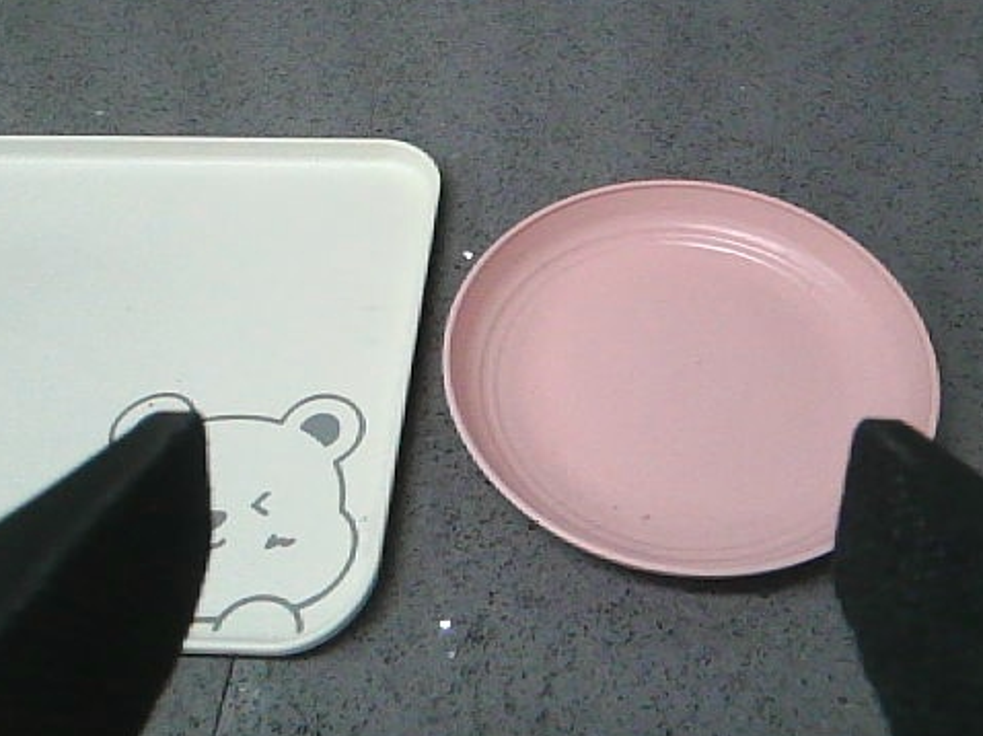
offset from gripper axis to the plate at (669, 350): Right 62 millimeters, down 135 millimeters.
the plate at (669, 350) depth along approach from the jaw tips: 296 millimeters.
